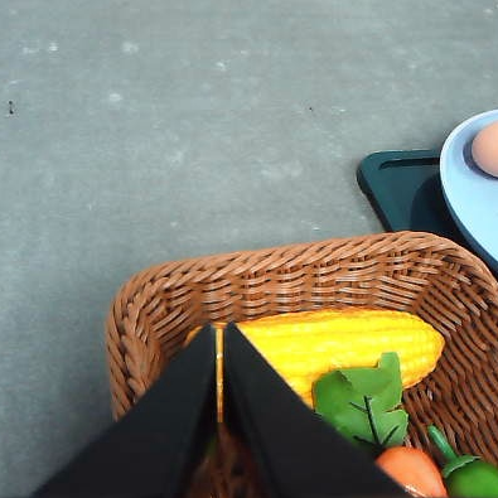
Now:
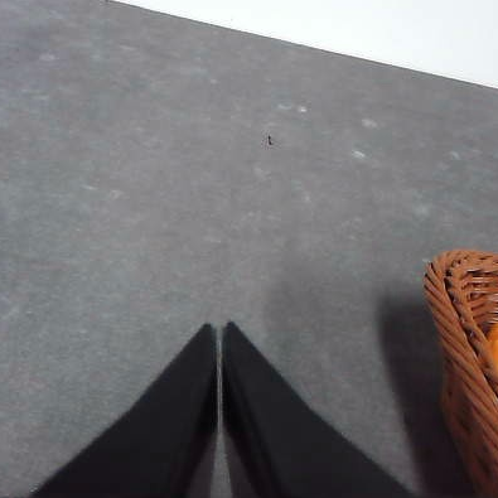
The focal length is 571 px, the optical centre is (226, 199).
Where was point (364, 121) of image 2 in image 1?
[125, 45]
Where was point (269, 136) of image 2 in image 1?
[10, 102]
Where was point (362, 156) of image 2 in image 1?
[118, 100]
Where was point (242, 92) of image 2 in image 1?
out of view
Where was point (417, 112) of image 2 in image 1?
[187, 13]
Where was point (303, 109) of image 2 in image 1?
[53, 46]
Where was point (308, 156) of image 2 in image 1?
[55, 119]
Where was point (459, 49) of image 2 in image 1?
out of view
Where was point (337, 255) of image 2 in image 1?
[79, 250]
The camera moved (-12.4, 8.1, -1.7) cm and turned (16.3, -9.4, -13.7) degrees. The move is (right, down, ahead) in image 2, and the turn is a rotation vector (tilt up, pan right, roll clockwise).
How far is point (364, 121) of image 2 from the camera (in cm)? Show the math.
Same point in image 1: (125, 45)
Lens distortion: small
Without the rotation = (125, 45) rotated by (-16.3, 9.4, 13.7) degrees = (240, 203)
Parallax in x = 240 − 364 = -124 px
Pixels from centre = 240 − 226 = 14 px
Depth = (focal length × move right − pixels from centre × move ahead) ÷ parallax = (571 × (-12.4) − 14 × (-1.7)) ÷ (-124) = (-7080.4 − (-23.8)) ÷ (-124) = -7056.6 ÷ (-124) = 56.9 cm
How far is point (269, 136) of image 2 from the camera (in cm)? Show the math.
Same point in image 1: (10, 102)
Lens distortion: small
Without the rotation = (10, 102) rotated by (-16.3, 9.4, 13.7) degrees = (122, 230)
Parallax in x = 122 − 269 = -147 px
Pixels from centre = 122 − 226 = -104 px
Depth = (focal length × move right − pixels from centre × move ahead) ÷ parallax = (571 × (-12.4) − (-104) × (-1.7)) ÷ (-147) = (-7080.4 − 176.8) ÷ (-147) = -7257.2 ÷ (-147) = 49.4 cm
